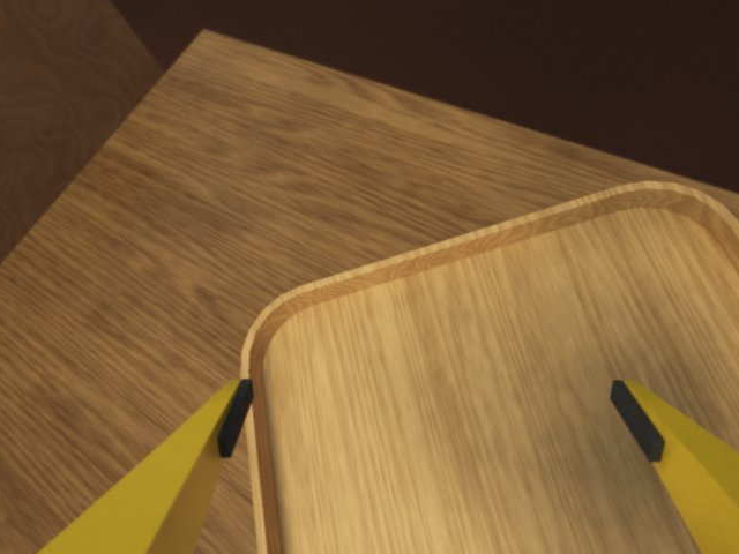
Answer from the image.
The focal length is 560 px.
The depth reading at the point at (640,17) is 117.5 centimeters.
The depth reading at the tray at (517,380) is 25.3 centimeters.
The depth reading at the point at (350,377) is 27.3 centimeters.
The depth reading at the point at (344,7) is 143.0 centimeters.
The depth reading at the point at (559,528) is 22.4 centimeters.
